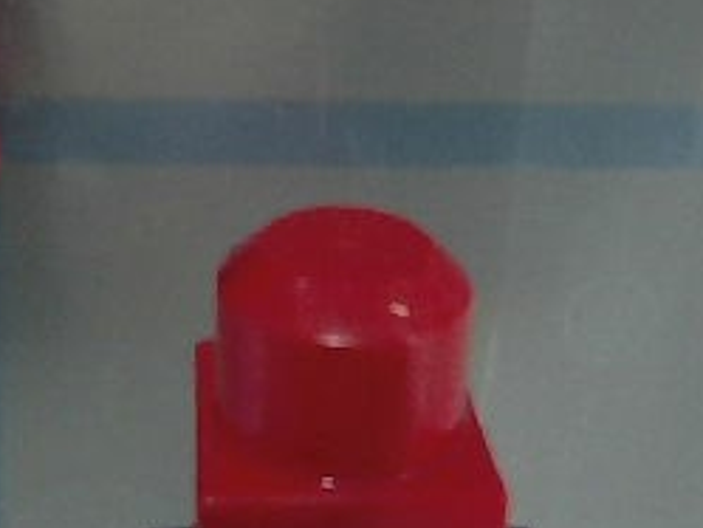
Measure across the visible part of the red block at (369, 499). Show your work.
Actual size ~ 3.1 cm
Endpoints: (199, 499), (503, 499)
Apparent size = 503 - 199 = 304 px
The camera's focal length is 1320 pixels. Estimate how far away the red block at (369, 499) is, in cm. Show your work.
Depth = focal length * actual size / apparent size = 1320 * 3.1 / 304 = 13.5 cm
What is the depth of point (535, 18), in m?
0.201
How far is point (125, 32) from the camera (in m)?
0.195
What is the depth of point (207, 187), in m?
0.205
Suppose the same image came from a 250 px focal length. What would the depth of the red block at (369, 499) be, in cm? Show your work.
Depth = focal length * actual size / apparent size = 250 * 3.1 / 304 = 2.5 cm
